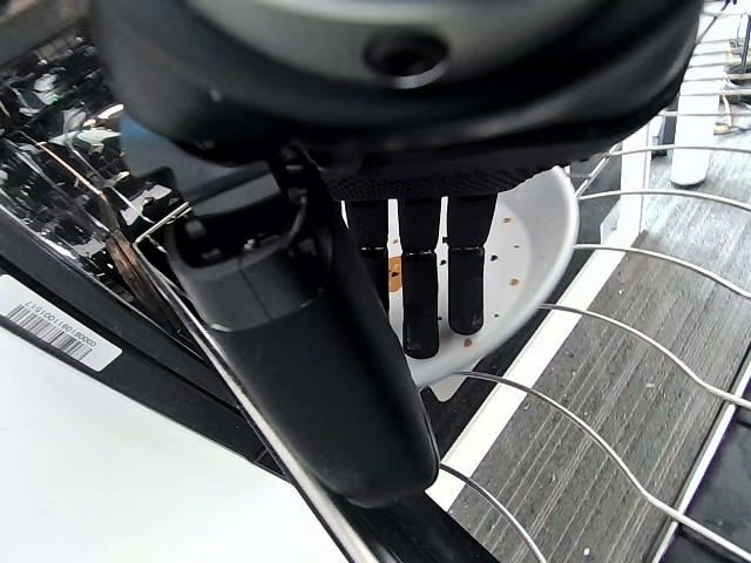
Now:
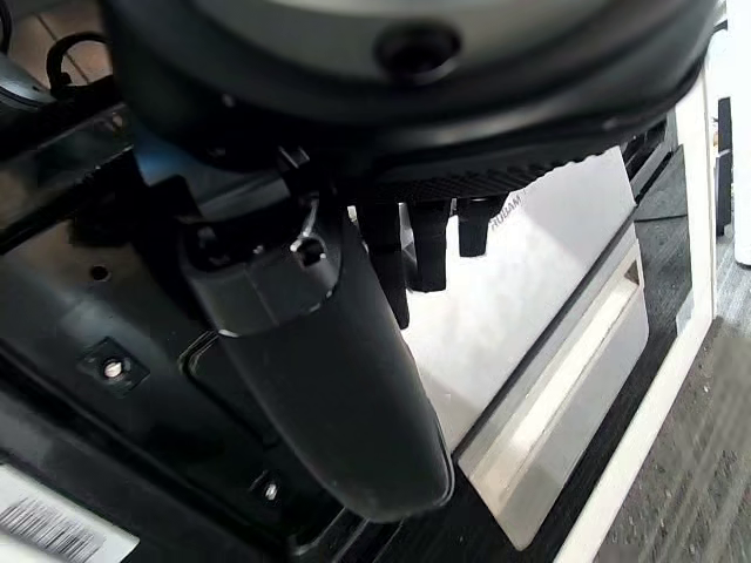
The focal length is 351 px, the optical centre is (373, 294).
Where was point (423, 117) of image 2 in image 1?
on the gripper
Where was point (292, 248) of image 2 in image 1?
moved
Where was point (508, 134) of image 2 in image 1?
on the gripper
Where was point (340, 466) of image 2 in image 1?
on the gripper
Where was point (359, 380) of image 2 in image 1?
on the gripper
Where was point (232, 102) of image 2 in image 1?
on the gripper
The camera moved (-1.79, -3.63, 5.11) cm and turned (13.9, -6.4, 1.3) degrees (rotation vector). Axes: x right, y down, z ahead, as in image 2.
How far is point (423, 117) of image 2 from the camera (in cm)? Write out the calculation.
Match in image 1: it moves with the camera, so can't triangulate
Depth by eye ~ 4.8 cm
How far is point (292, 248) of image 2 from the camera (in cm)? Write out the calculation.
Match in image 1: it moved, so can't triangulate
Depth by eye ~ 5.6 cm
